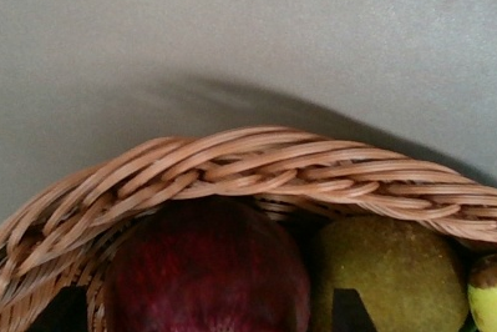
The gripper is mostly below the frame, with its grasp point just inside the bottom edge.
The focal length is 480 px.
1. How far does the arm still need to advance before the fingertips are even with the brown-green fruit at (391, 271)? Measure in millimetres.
Approximately 12 millimetres.
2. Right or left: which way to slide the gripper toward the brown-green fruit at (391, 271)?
Should be right.
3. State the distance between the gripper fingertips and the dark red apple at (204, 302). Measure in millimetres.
approx 34 millimetres
